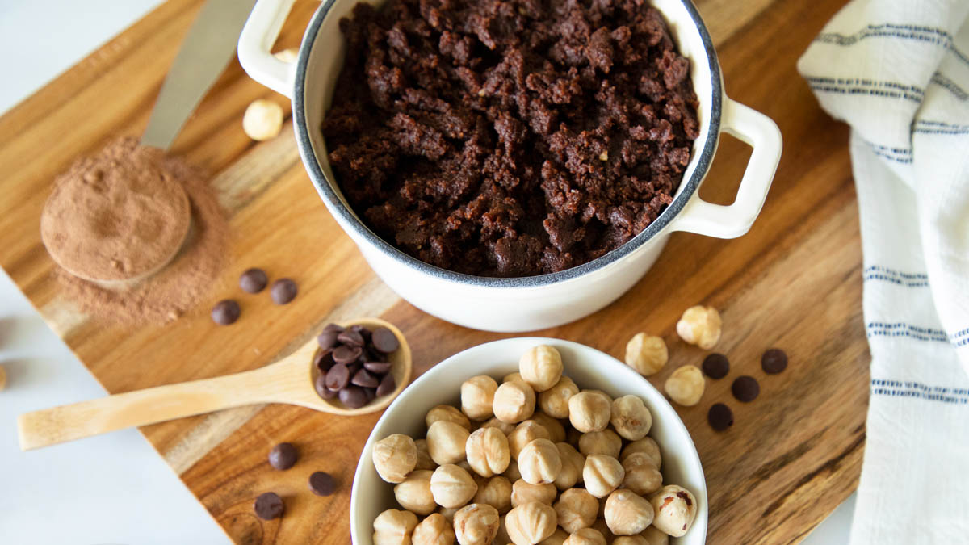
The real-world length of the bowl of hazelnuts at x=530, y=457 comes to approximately 10 cm.
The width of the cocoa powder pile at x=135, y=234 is 6 cm.
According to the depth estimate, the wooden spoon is 37 cm from the camera.
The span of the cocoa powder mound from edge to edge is 6 cm.
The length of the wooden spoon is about 13 cm.
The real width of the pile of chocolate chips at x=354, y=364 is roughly 3 cm.
